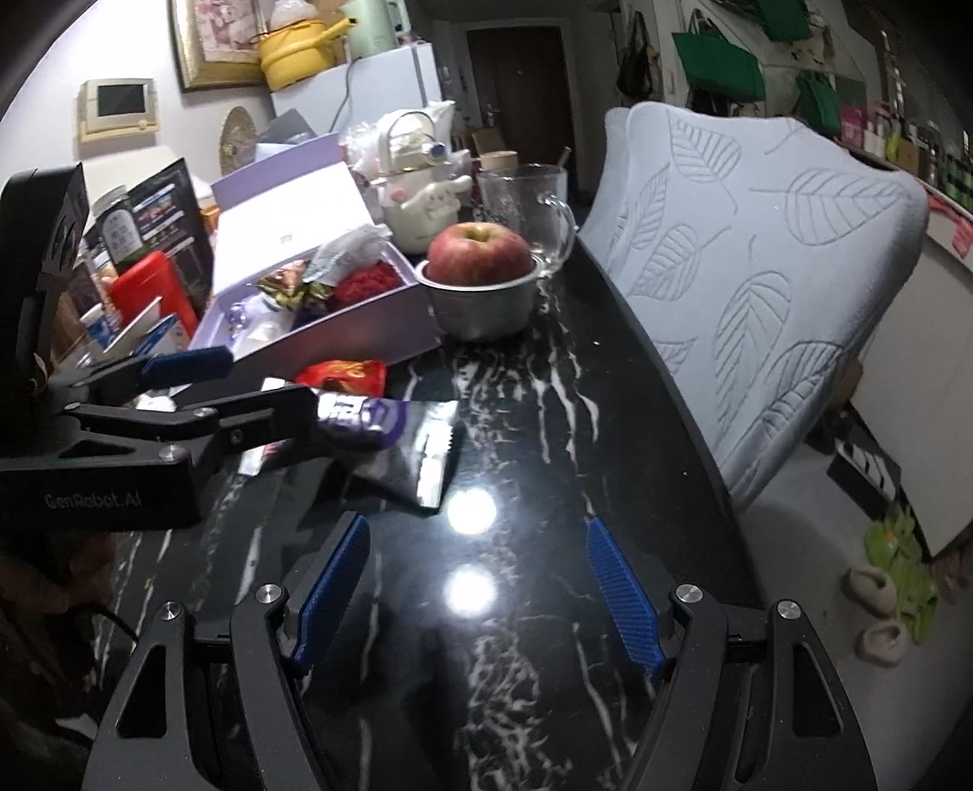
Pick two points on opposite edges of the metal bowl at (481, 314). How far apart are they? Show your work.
Real size ≈ 7.5 cm
Edge pixels: (431, 302), (535, 298)
Apparent size = √((535 − 431)² + (302 − 298)²) = 104 px
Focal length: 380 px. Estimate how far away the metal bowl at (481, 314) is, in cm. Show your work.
Distance from the camera = focal length × real size ÷ apparent size = 380 × 7.5 ÷ 104 = 27.4 cm
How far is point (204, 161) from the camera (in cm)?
58.0
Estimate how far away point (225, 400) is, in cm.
10.2
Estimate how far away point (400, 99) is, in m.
0.776
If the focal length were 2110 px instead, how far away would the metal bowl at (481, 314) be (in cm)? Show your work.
Distance from the camera = focal length × real size ÷ apparent size = 2110 × 7.5 ÷ 104 = 152.2 cm
